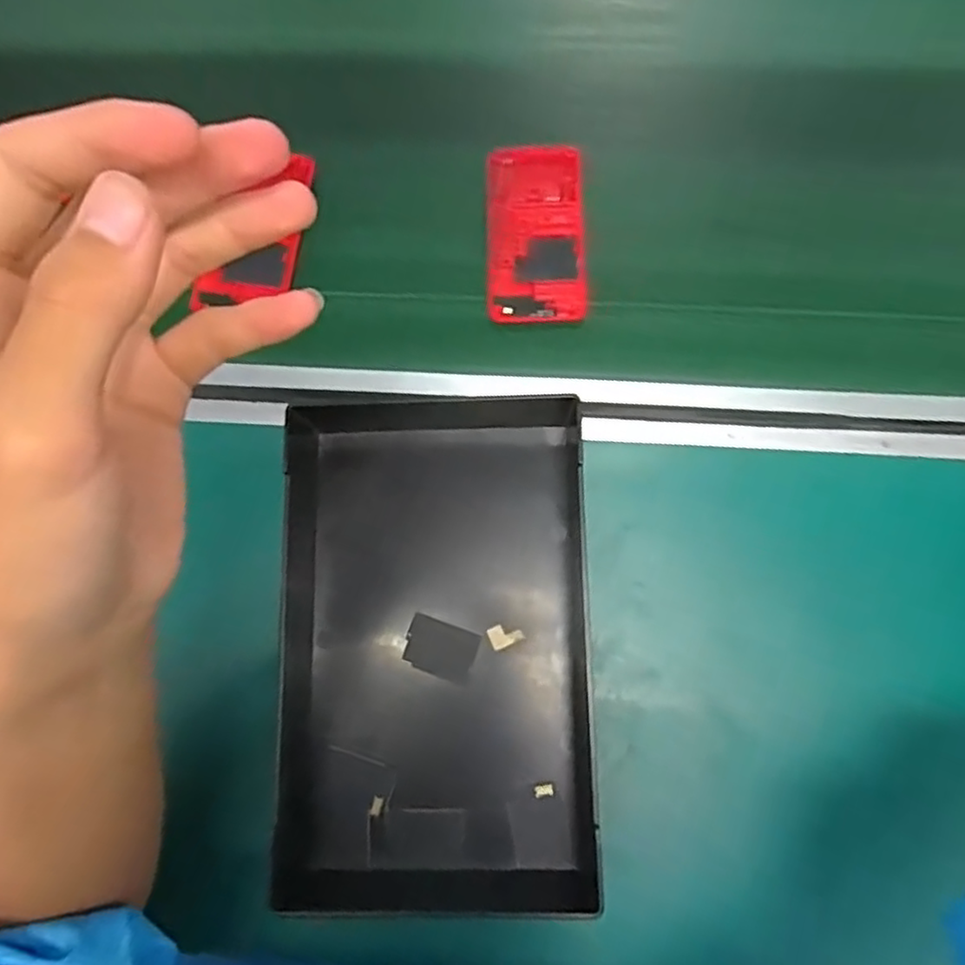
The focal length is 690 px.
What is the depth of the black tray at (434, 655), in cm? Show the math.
Endpoints: (438, 399), (434, 914)
True size ≈ 29.0 cm
Size in the image = √((438 − 434)² + (914 − 399)²) = 515 px
Distance from the camera = focal length × true size ÷ size in the image = 690 × 29.0 ÷ 515 = 38.9 cm
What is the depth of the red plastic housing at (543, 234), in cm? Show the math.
Endpoints: (539, 145), (540, 324)
True size ≈ 11.6 cm
Size in the image = √((540 − 539)² + (324 − 145)²) = 179 px
Distance from the camera = focal length × true size ÷ size in the image = 690 × 11.6 ÷ 179 = 44.7 cm
